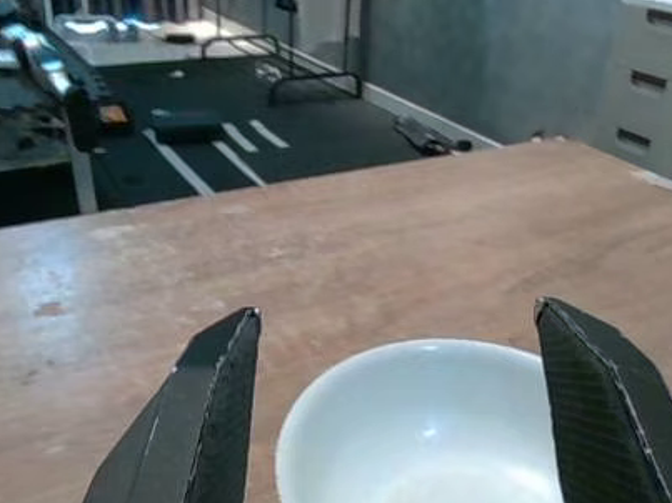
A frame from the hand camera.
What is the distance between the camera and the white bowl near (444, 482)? 0.294 m
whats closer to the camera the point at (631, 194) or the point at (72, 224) the point at (72, 224)
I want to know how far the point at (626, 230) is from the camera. 0.563 m
